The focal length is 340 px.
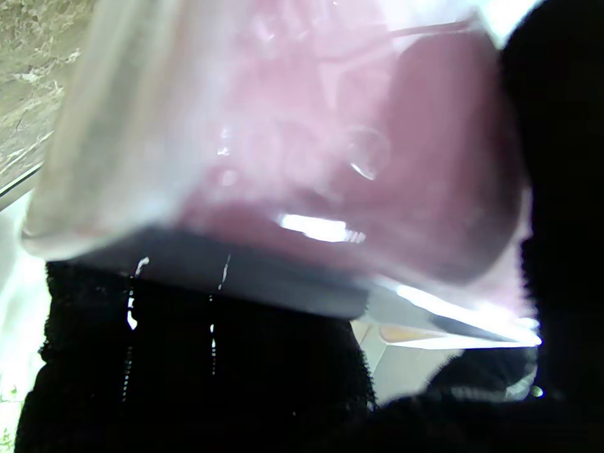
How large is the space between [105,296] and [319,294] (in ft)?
0.148

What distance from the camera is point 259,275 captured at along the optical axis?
0.232 ft

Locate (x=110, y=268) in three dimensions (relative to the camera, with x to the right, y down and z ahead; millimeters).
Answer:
(-41, 9, 68)

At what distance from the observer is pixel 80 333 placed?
6.2 cm

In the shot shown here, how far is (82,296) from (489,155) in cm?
8.9

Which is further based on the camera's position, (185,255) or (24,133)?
(24,133)

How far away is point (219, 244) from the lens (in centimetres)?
6.8

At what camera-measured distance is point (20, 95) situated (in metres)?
0.245

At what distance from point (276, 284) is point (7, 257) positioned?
547mm

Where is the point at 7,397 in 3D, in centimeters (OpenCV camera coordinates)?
(-39.1, 22.8, 40.4)

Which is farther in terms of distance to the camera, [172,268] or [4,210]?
[4,210]

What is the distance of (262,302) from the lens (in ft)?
0.241

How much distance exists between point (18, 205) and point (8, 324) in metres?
0.170

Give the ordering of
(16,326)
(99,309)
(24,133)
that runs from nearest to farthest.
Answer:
(99,309) < (24,133) < (16,326)

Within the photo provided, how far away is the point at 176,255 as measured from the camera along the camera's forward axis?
68mm

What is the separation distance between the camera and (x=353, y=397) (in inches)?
2.53

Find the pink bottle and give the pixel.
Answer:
(304,145)

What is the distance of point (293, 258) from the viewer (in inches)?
2.75
